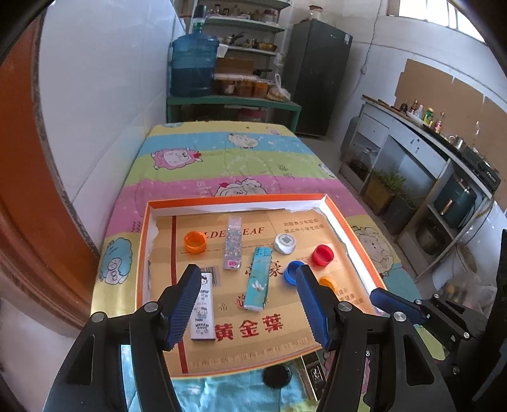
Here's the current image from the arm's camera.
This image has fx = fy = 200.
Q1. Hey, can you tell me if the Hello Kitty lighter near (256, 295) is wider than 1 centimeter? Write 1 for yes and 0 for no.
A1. 1

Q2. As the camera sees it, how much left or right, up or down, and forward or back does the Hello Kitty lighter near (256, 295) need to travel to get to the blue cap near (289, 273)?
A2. 4.2 centimeters right / 1.7 centimeters up / 2.7 centimeters forward

